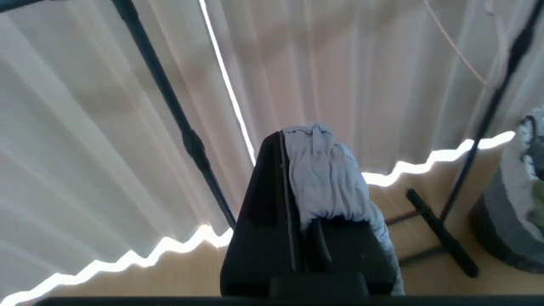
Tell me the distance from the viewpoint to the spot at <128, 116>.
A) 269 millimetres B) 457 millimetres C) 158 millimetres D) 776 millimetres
D) 776 millimetres
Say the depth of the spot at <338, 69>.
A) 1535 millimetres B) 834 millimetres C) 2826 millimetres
B) 834 millimetres
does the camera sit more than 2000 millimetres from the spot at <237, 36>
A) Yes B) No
B) No
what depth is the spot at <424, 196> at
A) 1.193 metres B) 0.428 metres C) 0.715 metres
A) 1.193 metres
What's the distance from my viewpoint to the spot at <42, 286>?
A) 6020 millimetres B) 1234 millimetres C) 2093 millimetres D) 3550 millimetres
B) 1234 millimetres
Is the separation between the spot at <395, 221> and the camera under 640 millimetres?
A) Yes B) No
B) No
